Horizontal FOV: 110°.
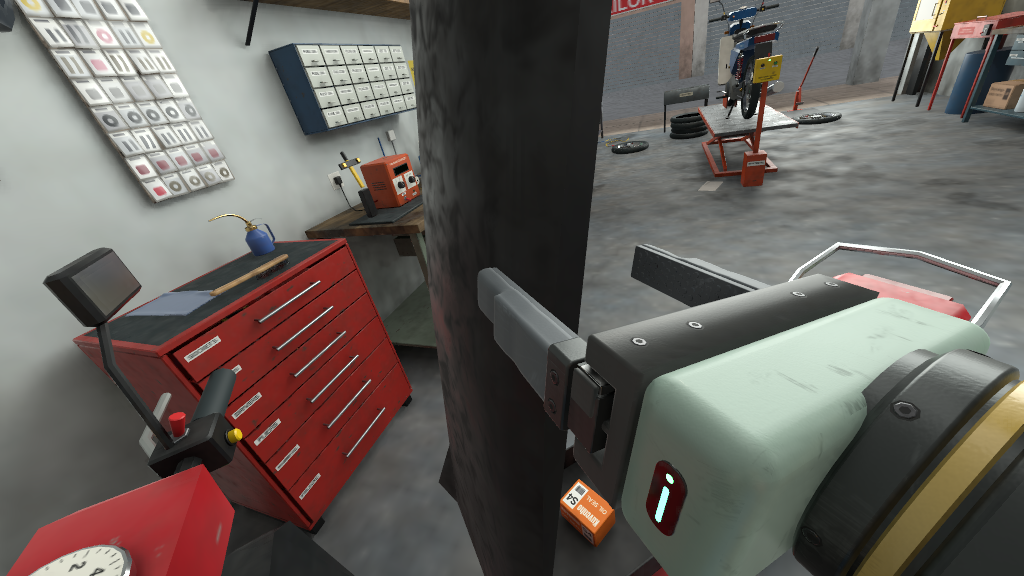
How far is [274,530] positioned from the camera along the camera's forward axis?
0.55 m

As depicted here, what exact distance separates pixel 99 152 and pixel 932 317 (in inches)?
71.13

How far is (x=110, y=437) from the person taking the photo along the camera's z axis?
1.17 m

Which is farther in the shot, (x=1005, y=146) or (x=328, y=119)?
(x=1005, y=146)

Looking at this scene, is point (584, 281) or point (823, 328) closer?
point (823, 328)

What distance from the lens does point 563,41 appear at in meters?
0.16

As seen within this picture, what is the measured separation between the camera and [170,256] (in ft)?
4.28

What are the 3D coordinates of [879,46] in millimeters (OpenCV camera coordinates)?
(6863, -4510, 6749)

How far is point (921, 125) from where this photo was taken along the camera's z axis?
4.18 metres

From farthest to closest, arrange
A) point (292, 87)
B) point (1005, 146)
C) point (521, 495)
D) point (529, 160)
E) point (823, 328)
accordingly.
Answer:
point (1005, 146) > point (292, 87) > point (521, 495) > point (529, 160) > point (823, 328)

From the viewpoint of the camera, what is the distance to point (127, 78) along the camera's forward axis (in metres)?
1.17

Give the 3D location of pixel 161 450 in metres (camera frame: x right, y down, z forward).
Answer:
(-0.407, 0.189, 0.420)

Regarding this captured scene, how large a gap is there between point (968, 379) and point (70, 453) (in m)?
1.81

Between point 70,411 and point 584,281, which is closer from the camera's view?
point 70,411

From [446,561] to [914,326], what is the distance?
1439mm

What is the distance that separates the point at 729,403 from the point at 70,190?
1.73 m

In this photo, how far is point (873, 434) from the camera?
70mm

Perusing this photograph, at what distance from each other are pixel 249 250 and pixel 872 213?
12.892ft

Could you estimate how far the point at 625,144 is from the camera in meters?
6.01

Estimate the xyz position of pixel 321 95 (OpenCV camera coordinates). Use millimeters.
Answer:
(-885, -895, 1680)

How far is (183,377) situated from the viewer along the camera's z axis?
942 mm

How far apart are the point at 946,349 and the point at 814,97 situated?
941.6 centimetres

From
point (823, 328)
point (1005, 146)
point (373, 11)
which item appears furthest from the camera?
point (1005, 146)
